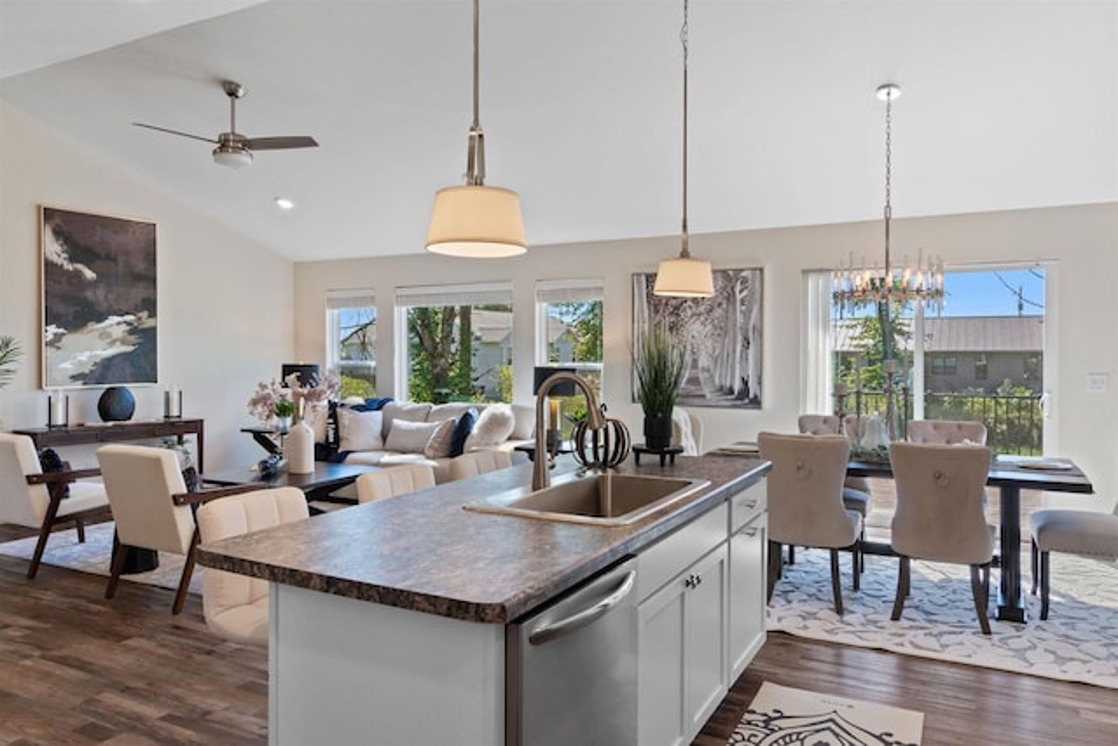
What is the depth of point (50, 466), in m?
4.613
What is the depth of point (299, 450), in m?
4.953
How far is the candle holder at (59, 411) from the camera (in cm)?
620.7
